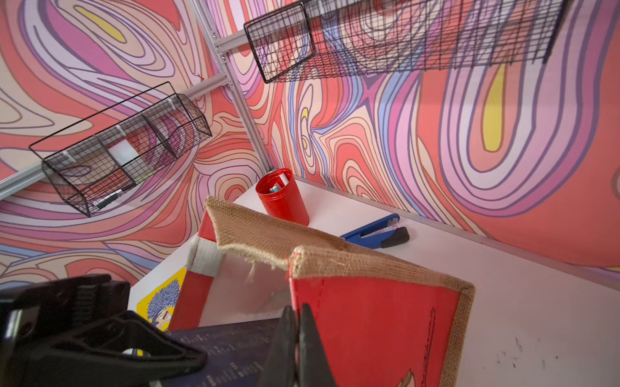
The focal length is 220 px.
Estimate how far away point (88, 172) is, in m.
0.583
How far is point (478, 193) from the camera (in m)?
0.442
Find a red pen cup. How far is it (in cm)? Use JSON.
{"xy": [283, 203], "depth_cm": 56.6}
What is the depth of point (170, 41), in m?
0.653
